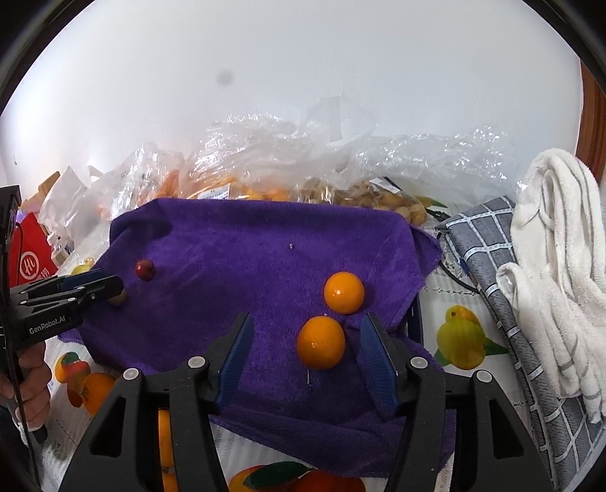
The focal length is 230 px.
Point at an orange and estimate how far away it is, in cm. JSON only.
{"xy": [344, 289], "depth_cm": 16.7}
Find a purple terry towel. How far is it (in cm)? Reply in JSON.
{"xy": [226, 258], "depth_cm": 23.3}
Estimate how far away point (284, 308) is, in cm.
18.6
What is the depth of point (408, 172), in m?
0.202
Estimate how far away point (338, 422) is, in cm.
11.7
